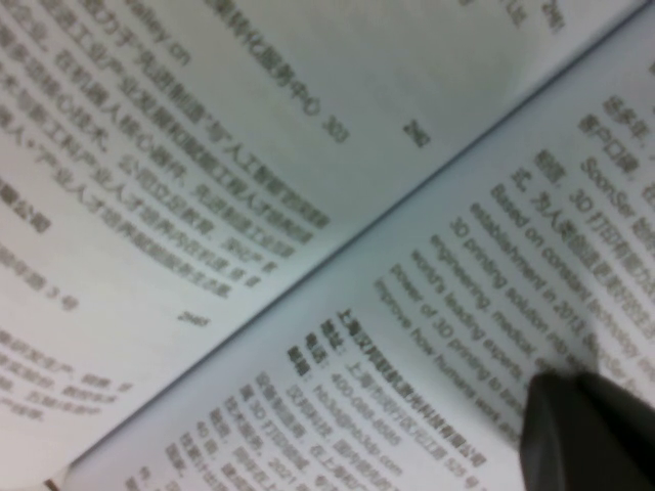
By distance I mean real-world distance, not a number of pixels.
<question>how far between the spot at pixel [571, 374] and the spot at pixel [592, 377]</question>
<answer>4 mm</answer>
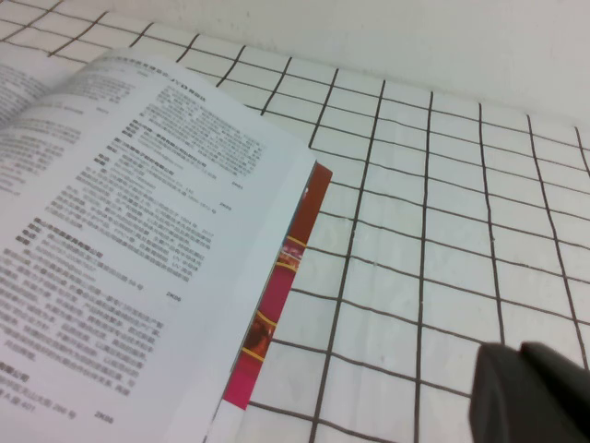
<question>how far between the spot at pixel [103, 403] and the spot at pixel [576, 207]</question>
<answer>385 mm</answer>
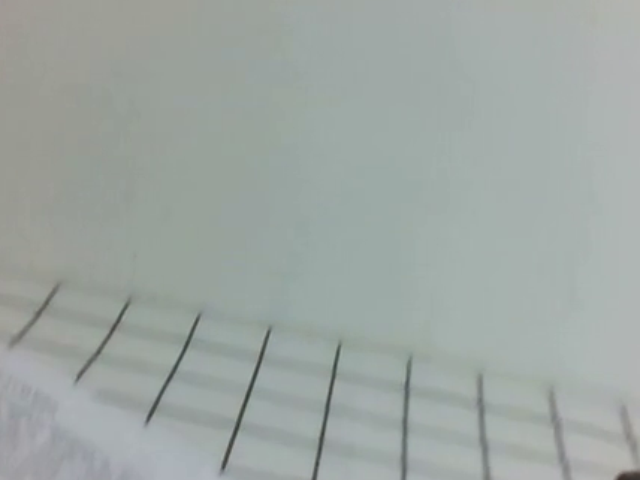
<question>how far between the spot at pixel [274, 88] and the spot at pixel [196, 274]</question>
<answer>138 mm</answer>
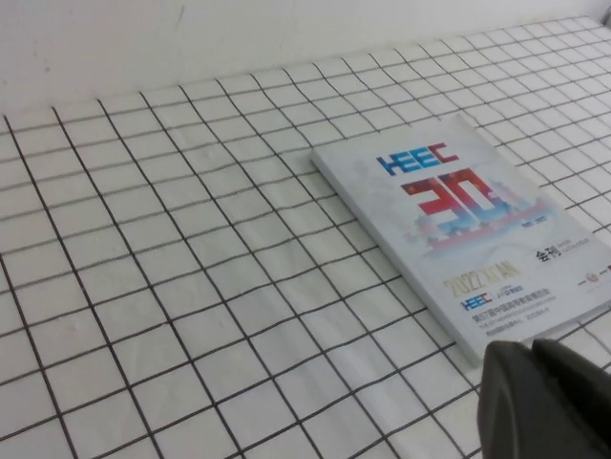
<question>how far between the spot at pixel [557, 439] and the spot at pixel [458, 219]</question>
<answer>539 mm</answer>
